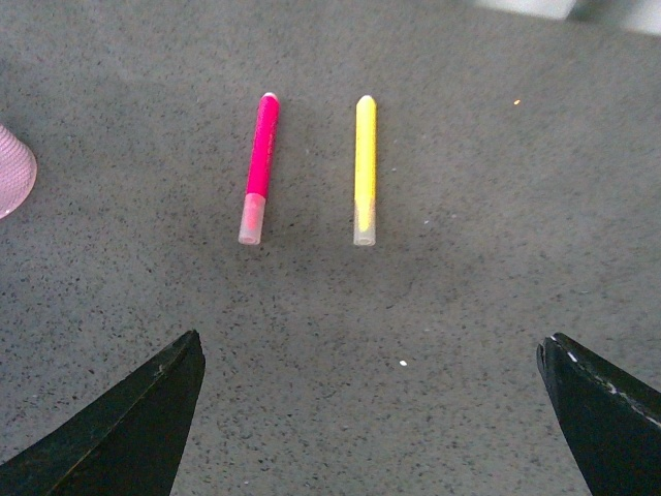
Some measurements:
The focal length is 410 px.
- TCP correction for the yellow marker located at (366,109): 2.0 cm right, 0.3 cm up
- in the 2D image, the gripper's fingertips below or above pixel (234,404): above
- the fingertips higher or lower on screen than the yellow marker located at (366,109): lower
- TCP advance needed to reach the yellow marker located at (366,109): 27.6 cm
